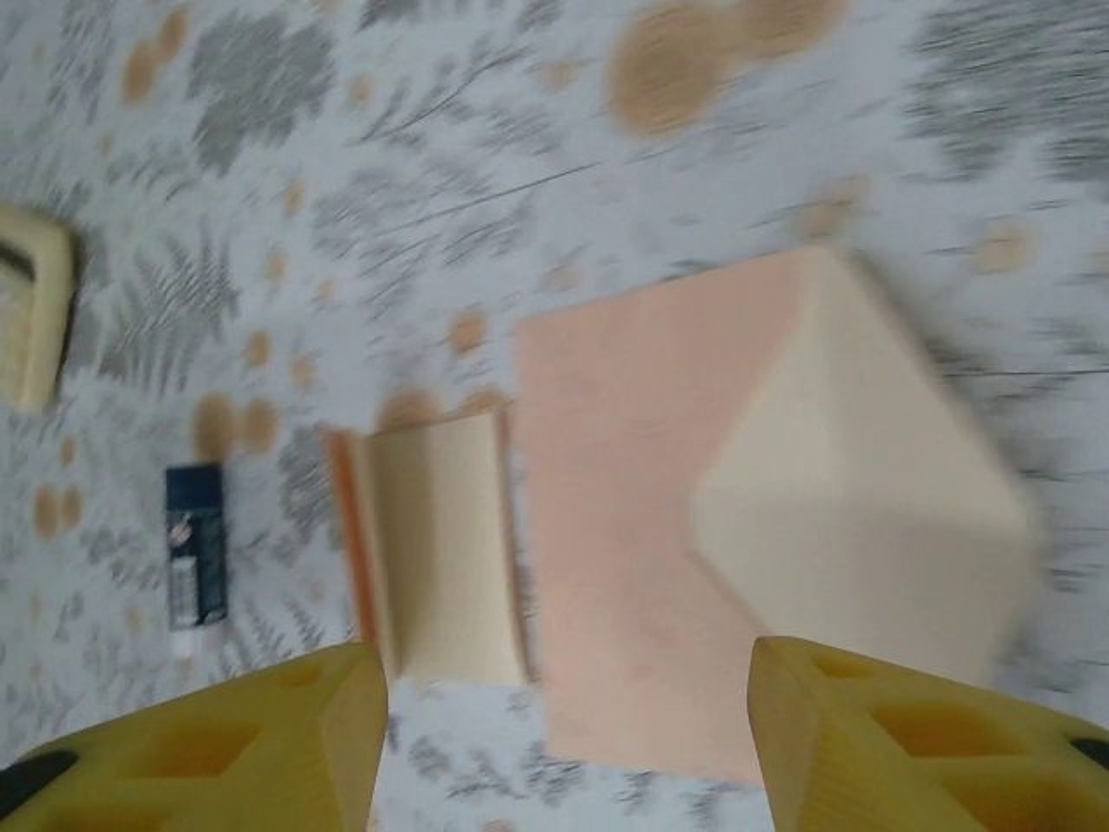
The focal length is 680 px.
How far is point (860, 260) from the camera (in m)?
0.194
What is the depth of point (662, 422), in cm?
22.6
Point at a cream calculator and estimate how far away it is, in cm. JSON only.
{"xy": [37, 247], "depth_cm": 43.8}
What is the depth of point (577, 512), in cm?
24.3
